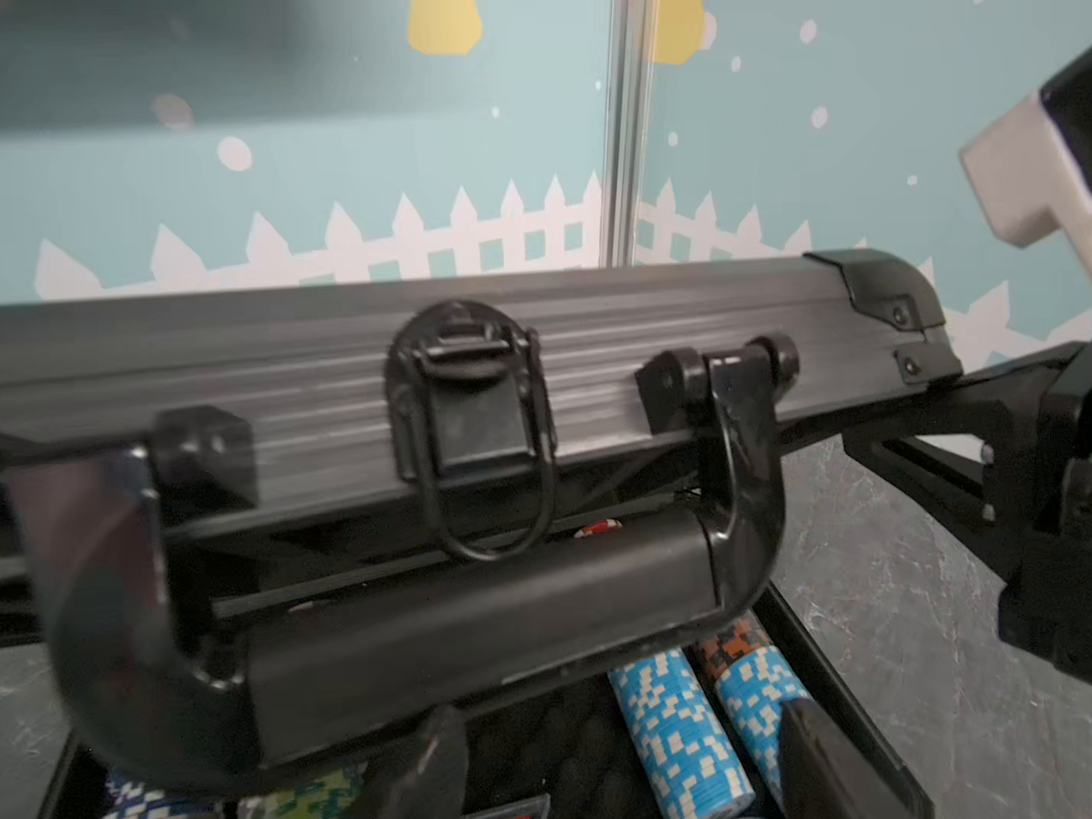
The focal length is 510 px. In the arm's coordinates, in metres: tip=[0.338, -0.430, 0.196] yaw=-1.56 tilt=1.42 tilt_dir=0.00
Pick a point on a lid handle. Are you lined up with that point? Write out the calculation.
Lid handle: at (482, 626)
Where the gripper would land if it went straight down: below the image
Gap right in the image ~ -0.026 m
Gap up in the image ~ 0.011 m
Image right, in the arm's axes = (cos(yaw), sin(yaw)) = (cos(-1.56), sin(-1.56)) = (0.011, -1.000)
Image up, in the arm's axes = (-sin(yaw), cos(yaw)) = (1.000, 0.011)
Move = gap right * image right + gap up * image up = -0.026 * (0.011, -1.000) + 0.011 * (1.000, 0.011) = (0.011, 0.026) m
New position = tip + move = (0.338, -0.430) + (0.011, 0.026) = (0.349, -0.404) m
Distance to move = sqrt(0.011**2 + 0.026**2) = 0.028 m
Lined up (within 0.02 m)? 0.028 >= 0.02, so no
